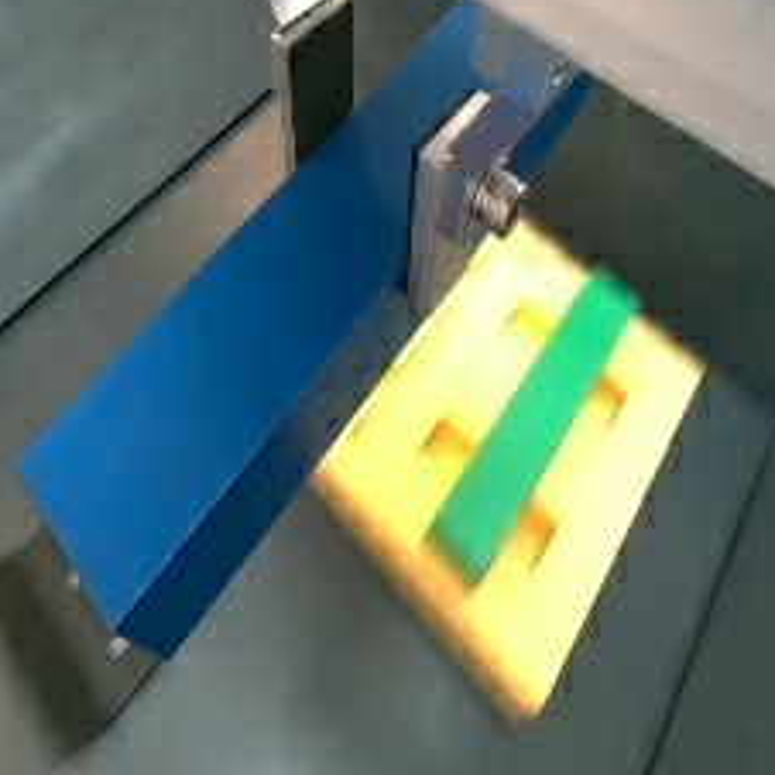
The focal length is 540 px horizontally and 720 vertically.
**Question:** Need to know how long the green bar is before moving on. Measure in m.
**Answer:** 0.200

**Question:** Could you estimate how far the green bar is from the camera, in m?
**Answer:** 0.324

